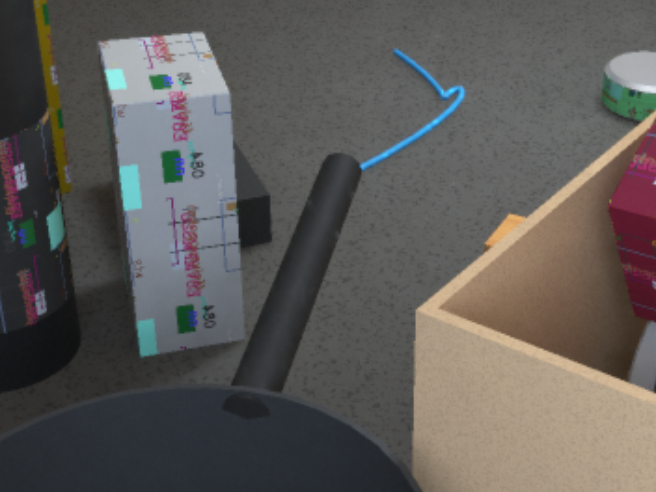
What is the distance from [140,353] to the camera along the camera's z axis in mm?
742

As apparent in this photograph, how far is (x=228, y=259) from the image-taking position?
0.723m

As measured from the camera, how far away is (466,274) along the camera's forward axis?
50.0 cm

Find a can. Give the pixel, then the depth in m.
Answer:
(643, 82), 0.991 m

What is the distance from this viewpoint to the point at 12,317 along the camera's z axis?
697mm

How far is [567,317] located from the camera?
0.601m
